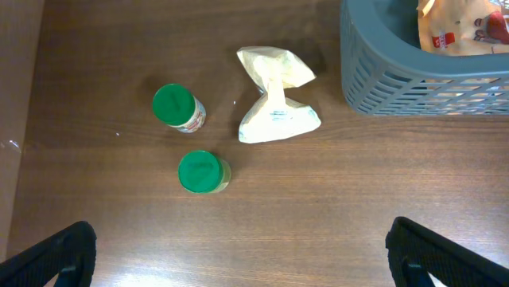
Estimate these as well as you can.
1. Would a 3cm slot accommodate the green-lidded jar at (179, 110) widthwise? True or false?
false
2. What is the maximum extent of the green-lidded jar at (179, 110) in cm? Digits only.
9.3
3. What depth does the camera see the green-lidded jar at (179, 110) at in cm? Digits only.
41.5
